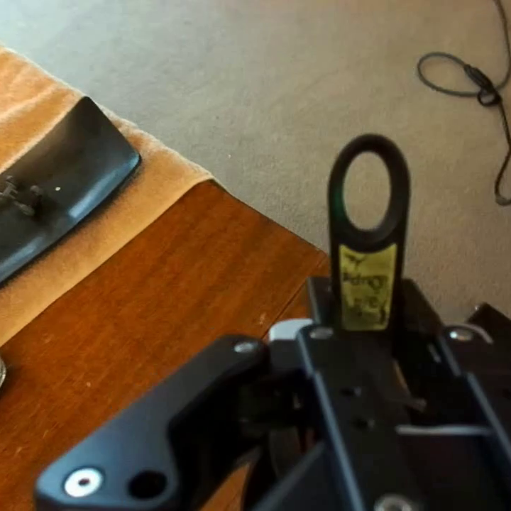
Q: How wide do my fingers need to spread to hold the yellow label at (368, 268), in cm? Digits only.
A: 1.5
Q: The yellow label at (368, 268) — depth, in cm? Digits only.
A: 14.7
